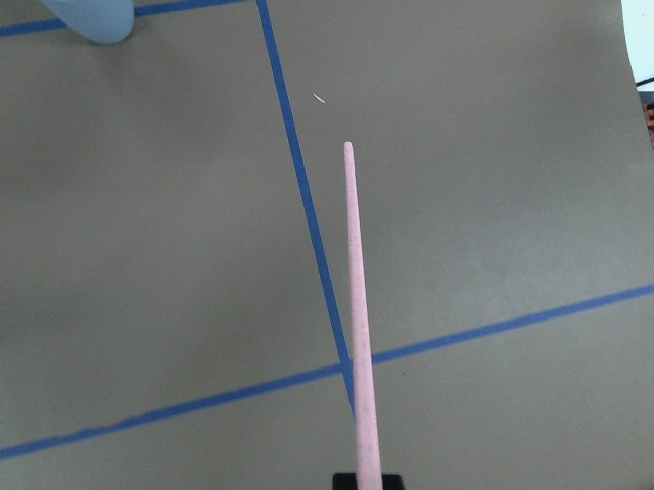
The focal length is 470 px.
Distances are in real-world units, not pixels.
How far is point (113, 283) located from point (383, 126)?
12.41 inches

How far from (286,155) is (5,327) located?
12.37 inches

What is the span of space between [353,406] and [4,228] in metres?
0.380

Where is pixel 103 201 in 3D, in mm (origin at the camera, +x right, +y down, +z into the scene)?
(-219, -41, 461)

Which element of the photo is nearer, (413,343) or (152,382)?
(152,382)

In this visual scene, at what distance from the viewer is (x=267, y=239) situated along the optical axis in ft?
1.571

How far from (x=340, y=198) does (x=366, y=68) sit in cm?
14.2

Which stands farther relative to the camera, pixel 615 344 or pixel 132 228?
pixel 615 344

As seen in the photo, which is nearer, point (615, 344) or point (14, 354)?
point (14, 354)

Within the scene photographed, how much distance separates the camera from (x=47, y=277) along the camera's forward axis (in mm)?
451

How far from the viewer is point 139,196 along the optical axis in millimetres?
466

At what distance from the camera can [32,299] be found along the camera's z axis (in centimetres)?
44.8

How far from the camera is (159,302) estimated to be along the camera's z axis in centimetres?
46.2

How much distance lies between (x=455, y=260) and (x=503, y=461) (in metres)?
0.217

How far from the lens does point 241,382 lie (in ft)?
1.534

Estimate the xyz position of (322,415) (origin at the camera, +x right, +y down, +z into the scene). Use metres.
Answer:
(-0.006, 0.174, 0.475)

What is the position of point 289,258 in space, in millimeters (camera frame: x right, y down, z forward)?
(-39, 16, 480)

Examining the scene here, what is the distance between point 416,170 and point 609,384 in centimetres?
31.5

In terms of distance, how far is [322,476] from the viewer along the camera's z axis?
1.549 feet

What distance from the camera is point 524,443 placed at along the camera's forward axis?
1.637 feet

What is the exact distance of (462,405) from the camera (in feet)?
1.618
